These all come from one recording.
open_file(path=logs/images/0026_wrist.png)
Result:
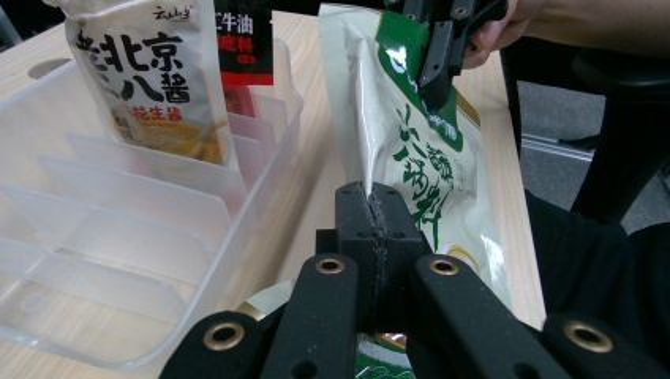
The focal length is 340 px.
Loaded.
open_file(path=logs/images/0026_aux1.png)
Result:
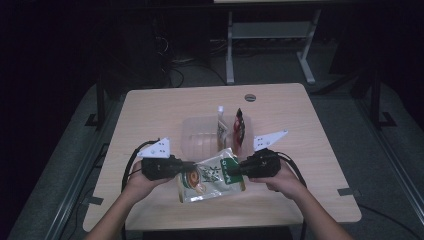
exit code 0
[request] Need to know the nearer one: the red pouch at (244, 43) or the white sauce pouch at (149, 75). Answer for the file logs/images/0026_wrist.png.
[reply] white sauce pouch
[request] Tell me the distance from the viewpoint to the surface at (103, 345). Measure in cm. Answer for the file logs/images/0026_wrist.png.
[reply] 19.6
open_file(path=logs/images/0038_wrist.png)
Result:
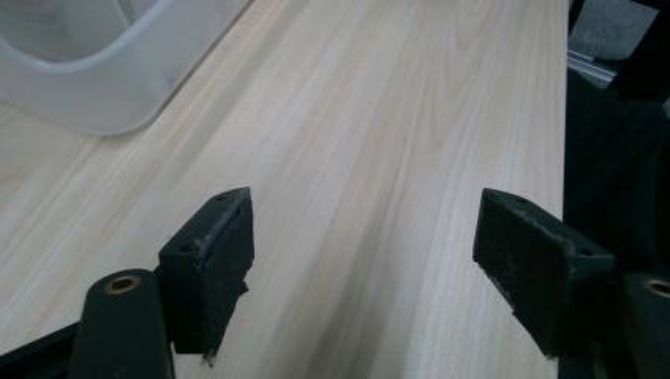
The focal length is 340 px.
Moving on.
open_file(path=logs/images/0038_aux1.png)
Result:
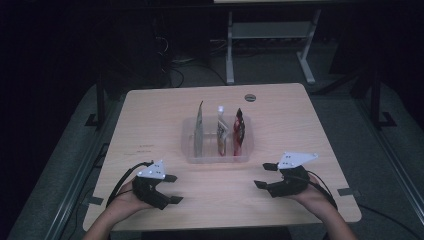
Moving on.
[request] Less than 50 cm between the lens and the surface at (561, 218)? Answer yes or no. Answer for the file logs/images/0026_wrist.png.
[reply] Yes.
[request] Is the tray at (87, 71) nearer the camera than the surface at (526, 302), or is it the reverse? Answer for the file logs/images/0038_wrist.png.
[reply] surface at (526, 302)
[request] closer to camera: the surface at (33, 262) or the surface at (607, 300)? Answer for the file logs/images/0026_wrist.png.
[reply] surface at (33, 262)
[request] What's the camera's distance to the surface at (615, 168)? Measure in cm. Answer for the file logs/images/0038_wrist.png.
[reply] 26.4
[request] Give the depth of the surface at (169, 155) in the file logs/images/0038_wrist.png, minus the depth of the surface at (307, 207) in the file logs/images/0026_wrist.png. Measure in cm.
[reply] -11.0
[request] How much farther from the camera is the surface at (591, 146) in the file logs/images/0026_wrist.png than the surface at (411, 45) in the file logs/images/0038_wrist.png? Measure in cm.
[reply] 115.4
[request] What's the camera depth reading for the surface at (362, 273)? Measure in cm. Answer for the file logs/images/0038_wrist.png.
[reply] 14.7
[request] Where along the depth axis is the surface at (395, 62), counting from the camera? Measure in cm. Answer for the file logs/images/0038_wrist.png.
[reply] 20.7
